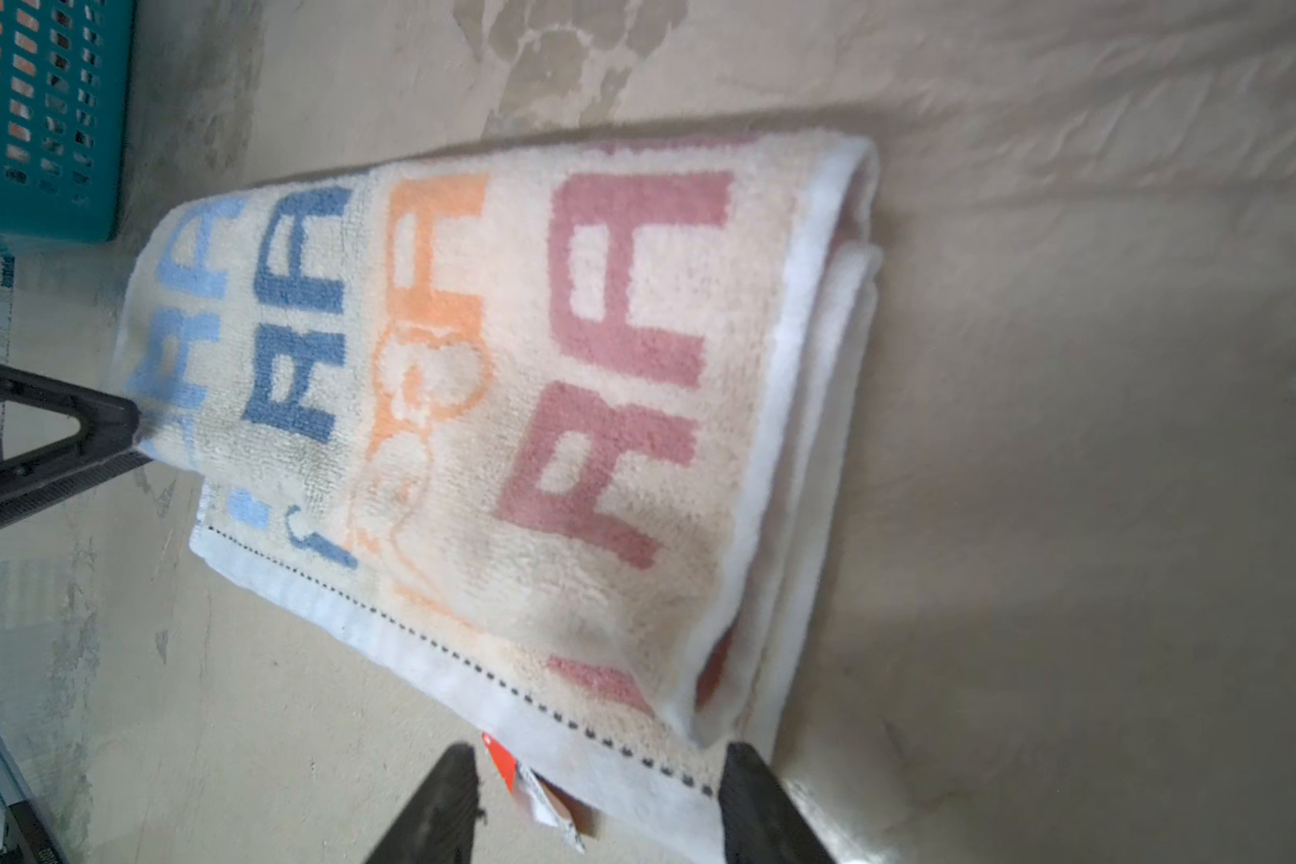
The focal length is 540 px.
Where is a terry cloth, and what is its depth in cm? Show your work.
Location: (493, 371)
Edges: (433, 640), (529, 149)
Apparent size = sqrt((529 - 433)^2 + (640 - 149)^2) = 500 px
Actual size ≈ 12.8 cm
Depth = focal length * actual size / apparent size = 540 * 12.8 / 500 = 13.8 cm
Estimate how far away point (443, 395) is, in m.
0.140
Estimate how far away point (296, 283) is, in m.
0.172
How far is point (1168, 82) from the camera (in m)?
0.086
